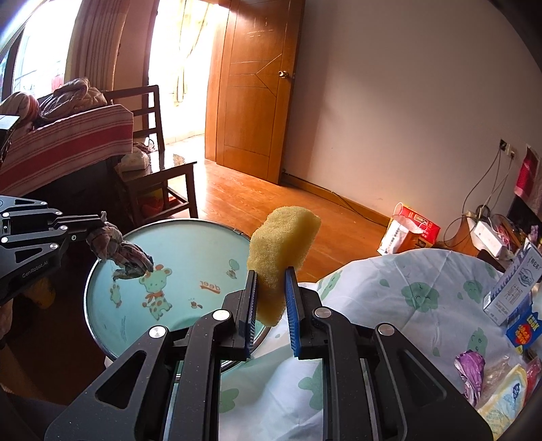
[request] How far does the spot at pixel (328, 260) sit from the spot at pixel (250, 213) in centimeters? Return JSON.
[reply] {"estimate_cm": 62}
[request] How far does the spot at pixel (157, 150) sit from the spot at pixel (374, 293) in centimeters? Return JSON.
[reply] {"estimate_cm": 134}
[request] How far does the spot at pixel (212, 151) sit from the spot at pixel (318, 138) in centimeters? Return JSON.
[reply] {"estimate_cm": 120}
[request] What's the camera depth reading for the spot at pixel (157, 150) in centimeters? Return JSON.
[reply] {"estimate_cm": 113}
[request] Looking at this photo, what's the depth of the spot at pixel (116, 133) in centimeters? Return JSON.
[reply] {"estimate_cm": 55}
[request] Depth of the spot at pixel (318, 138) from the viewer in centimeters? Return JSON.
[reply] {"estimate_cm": 158}
